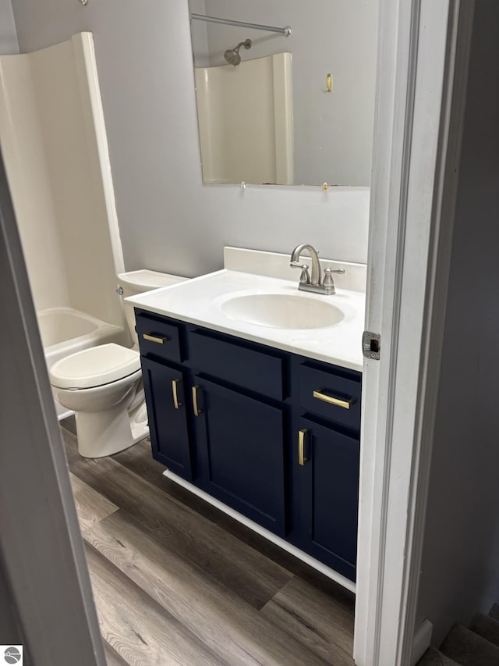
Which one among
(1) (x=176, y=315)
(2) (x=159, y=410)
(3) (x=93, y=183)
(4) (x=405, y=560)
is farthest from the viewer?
(3) (x=93, y=183)

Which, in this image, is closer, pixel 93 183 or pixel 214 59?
pixel 214 59

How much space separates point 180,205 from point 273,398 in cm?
122

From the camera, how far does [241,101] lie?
203 cm

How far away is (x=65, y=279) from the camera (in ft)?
10.9

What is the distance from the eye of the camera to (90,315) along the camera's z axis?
3.24 m

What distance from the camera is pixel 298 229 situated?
2.01 m

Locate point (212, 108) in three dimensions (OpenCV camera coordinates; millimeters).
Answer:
(-155, -936, 2135)

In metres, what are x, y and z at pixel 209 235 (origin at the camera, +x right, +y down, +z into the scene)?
(-0.19, -0.45, 2.36)

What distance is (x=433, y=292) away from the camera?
3.21 ft

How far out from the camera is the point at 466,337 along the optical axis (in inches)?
45.3

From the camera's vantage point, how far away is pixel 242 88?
2012 mm

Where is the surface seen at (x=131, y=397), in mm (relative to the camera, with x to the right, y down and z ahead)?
(-583, 319, 2520)

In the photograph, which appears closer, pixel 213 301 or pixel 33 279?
pixel 213 301

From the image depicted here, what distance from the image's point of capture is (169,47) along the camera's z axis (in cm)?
217

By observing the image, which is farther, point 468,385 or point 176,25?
point 176,25

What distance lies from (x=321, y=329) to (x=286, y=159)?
30.1 inches

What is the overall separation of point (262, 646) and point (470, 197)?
4.45 ft

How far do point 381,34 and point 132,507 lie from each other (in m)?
1.87

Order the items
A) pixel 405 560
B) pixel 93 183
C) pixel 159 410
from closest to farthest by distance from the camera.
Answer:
1. pixel 405 560
2. pixel 159 410
3. pixel 93 183

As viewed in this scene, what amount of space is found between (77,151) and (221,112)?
1.10 meters

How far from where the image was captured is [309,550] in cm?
171

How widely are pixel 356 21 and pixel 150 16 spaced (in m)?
1.01
